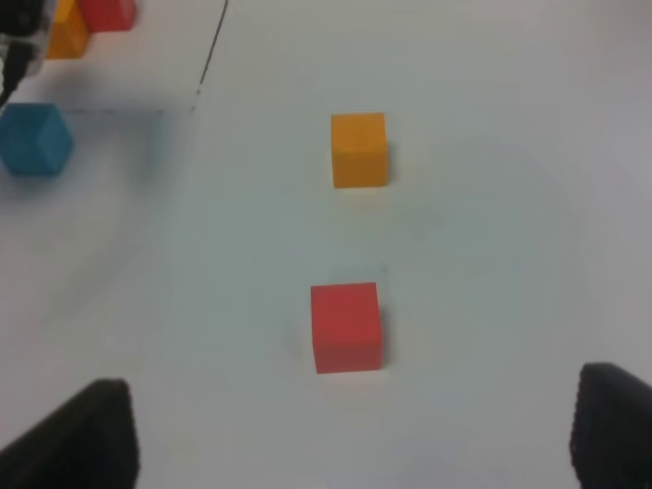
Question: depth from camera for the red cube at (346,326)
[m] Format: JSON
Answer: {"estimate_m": 0.345}

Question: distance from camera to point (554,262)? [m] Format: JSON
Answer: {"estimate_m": 0.420}

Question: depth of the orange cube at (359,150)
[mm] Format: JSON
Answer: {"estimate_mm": 428}

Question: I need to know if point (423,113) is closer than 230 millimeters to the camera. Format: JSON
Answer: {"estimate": false}

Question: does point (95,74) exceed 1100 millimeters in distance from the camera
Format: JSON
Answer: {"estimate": false}

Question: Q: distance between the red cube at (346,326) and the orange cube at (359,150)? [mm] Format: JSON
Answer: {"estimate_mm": 139}

